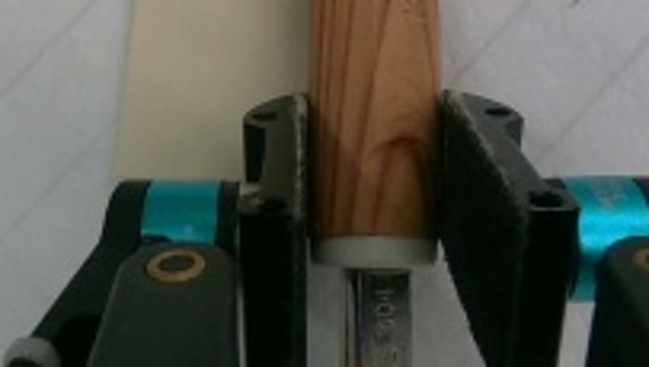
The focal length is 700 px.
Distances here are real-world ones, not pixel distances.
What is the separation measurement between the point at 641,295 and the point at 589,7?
0.071 meters

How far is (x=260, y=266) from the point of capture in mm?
70

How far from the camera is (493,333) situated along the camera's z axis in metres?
0.079

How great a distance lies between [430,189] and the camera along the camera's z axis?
0.090m

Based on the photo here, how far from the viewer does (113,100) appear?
12.3 cm

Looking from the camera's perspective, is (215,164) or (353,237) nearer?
(353,237)

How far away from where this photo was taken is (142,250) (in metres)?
0.070

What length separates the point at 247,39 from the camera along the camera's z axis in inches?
4.73

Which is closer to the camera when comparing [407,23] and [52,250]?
[407,23]

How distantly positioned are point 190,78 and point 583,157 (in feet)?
0.225

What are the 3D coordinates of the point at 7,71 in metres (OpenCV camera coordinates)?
(-0.058, -0.021, 0.125)

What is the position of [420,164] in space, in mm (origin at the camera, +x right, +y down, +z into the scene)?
(12, -3, 89)

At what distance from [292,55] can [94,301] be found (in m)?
0.063

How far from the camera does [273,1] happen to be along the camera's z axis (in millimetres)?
120

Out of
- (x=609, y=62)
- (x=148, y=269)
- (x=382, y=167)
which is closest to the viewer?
(x=148, y=269)

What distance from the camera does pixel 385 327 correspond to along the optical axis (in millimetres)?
91

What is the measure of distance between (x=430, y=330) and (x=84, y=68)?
76mm

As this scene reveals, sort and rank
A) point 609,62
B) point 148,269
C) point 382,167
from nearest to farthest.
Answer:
point 148,269, point 382,167, point 609,62

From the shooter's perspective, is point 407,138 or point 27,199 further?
point 27,199

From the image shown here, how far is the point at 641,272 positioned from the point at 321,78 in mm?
44

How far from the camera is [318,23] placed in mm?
92

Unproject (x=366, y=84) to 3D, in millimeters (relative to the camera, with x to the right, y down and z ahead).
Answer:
(5, -13, 87)
